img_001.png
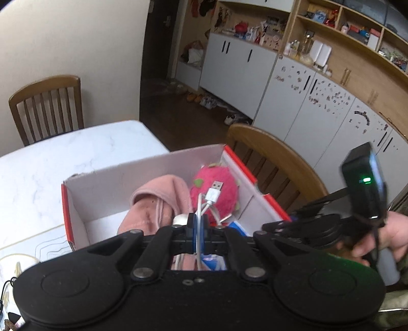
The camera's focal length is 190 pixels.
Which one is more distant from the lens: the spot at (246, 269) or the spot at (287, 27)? the spot at (287, 27)
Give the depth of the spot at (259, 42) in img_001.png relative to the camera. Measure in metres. 1.71 m
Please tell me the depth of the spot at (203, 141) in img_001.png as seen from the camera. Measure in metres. 1.81 m
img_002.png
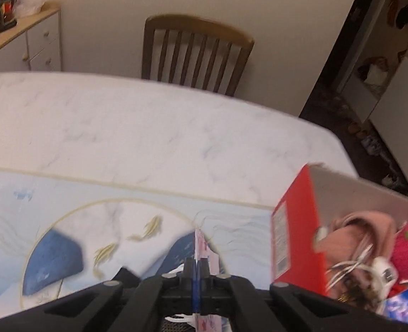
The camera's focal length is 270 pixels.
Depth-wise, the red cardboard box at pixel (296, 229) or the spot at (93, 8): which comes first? the red cardboard box at pixel (296, 229)
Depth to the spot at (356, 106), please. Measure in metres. 2.48 m
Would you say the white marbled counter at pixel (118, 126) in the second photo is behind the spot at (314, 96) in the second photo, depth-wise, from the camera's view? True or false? false
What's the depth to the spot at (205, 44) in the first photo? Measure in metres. 2.28 m
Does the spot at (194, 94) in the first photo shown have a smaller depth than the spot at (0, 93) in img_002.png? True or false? false
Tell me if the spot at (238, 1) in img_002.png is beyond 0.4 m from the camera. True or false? true
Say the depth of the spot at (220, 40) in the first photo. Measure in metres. 1.85 m
